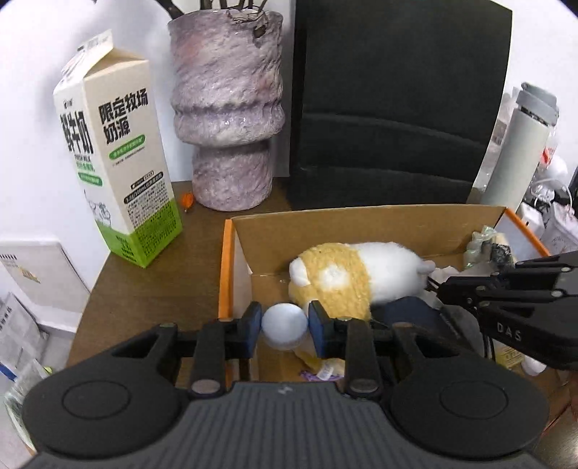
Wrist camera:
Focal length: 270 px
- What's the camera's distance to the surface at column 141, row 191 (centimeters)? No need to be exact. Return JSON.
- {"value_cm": 23}
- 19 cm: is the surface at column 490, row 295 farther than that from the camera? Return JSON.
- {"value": false}
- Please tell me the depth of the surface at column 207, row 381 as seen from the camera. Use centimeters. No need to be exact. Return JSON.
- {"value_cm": 6}
